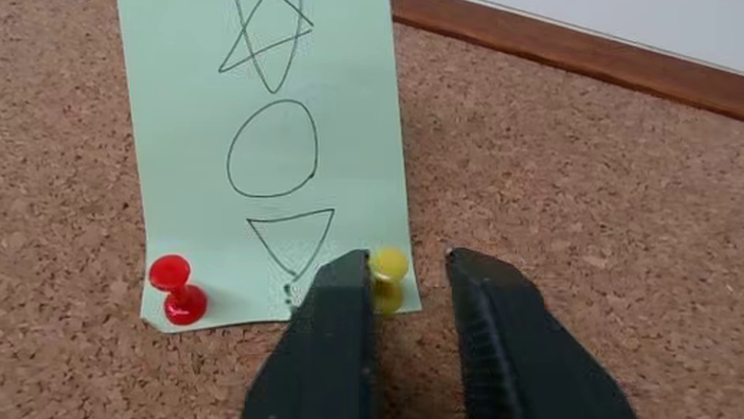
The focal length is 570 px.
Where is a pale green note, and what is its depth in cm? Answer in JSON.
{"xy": [262, 58], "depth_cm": 10.8}
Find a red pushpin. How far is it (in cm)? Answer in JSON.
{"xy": [184, 303], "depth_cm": 9.8}
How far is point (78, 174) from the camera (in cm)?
12.0
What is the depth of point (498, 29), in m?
0.16
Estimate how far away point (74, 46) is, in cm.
14.9
